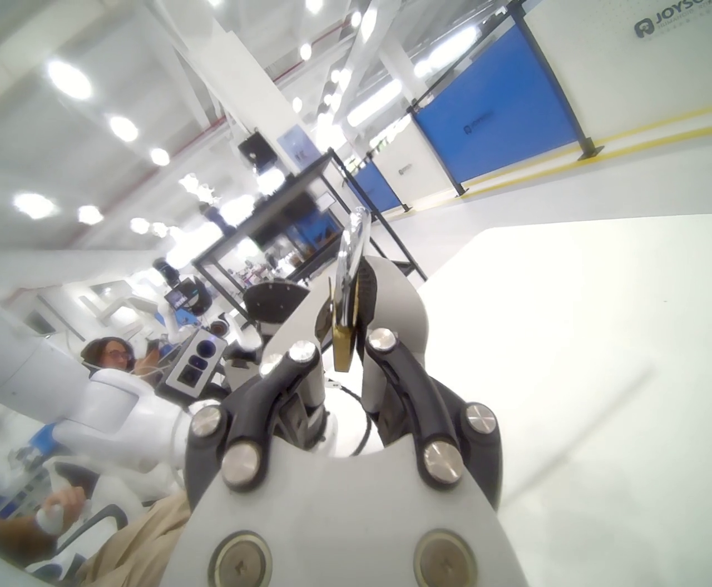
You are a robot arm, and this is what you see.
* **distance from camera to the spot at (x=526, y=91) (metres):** 1.8
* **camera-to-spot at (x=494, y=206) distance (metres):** 2.3
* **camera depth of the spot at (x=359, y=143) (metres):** 5.2
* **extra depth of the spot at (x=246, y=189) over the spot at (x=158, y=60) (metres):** 2.0
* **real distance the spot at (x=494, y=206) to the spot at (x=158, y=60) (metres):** 3.9
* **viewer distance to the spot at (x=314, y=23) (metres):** 3.7
